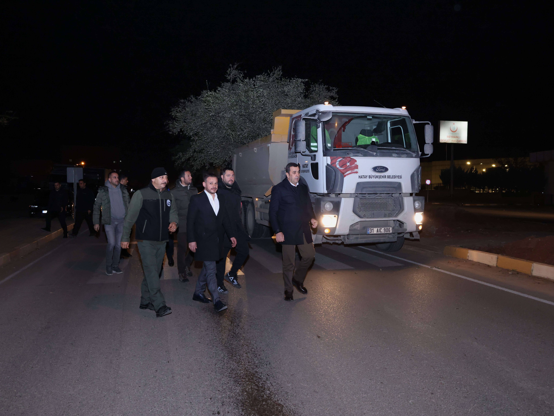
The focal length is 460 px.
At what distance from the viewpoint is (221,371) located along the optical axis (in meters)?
4.09

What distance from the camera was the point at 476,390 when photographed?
12.1 feet

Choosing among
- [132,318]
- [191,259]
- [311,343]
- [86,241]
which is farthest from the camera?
[86,241]

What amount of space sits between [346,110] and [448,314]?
5.21 m

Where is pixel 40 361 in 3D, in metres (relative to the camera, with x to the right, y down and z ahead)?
(-2.23, 1.44, 4.31)

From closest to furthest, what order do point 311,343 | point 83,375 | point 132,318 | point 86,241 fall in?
1. point 83,375
2. point 311,343
3. point 132,318
4. point 86,241

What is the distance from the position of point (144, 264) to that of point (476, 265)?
672 centimetres

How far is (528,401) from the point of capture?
11.5 feet

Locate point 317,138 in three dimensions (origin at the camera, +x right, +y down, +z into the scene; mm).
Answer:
(831, -1405, 9345)

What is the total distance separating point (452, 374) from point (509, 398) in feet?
1.69

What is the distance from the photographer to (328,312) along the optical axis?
233 inches

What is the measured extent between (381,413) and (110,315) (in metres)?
3.86

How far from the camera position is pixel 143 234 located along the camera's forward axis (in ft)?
19.1

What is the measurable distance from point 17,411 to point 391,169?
25.3ft

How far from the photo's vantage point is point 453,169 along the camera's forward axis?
165ft

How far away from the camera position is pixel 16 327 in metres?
5.38

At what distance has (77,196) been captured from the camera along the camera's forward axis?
1347 centimetres

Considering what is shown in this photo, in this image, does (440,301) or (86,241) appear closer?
(440,301)

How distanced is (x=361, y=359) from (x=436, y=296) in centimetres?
284

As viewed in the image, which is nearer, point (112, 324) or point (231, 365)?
point (231, 365)

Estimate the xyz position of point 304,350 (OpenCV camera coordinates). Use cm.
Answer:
(27, 142, 459)

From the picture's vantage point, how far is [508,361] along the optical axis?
14.1ft
